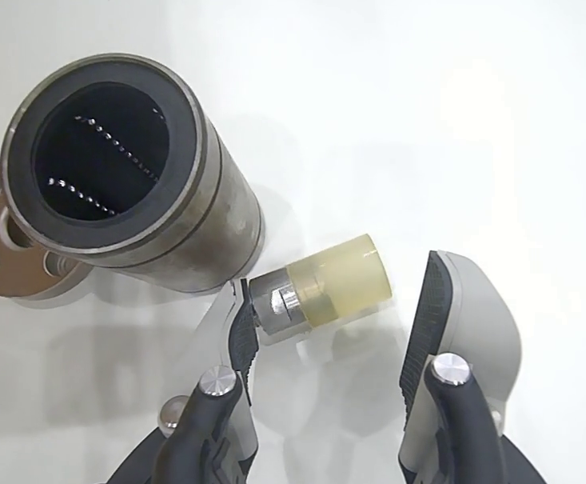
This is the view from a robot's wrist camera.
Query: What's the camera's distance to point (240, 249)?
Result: Around 0.141 metres.
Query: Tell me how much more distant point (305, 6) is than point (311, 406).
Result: Around 0.038 metres.
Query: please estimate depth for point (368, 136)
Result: Around 0.169 metres.
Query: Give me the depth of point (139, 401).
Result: Around 0.159 metres.
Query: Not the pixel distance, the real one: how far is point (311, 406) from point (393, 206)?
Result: Around 0.086 metres.
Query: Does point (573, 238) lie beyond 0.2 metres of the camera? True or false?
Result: False.
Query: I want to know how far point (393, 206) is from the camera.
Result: Around 0.160 metres.
